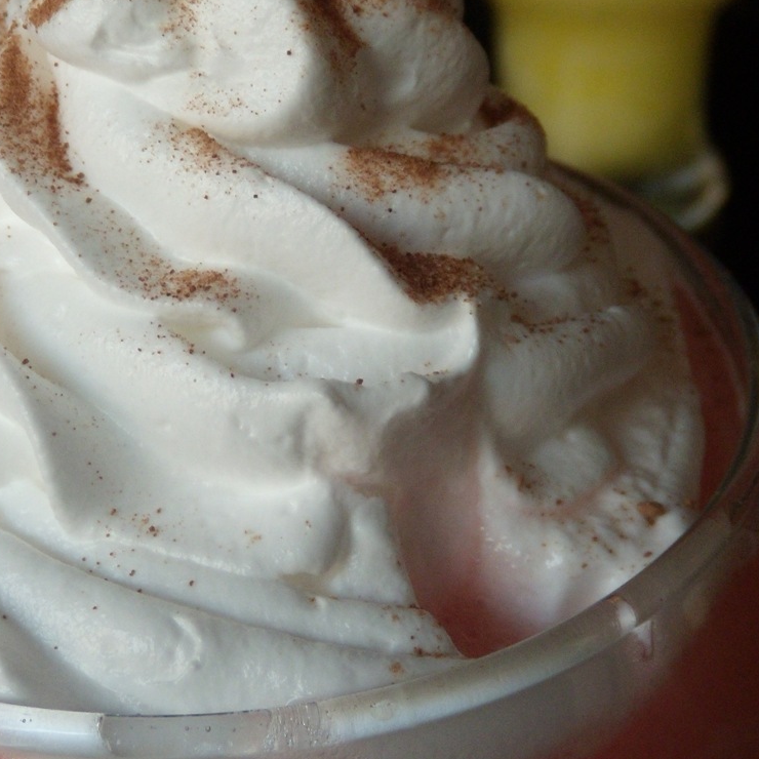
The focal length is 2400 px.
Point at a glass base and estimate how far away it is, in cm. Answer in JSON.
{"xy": [688, 191], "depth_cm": 52.5}
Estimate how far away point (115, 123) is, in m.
0.32
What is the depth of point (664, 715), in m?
0.29
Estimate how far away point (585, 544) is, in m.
0.30
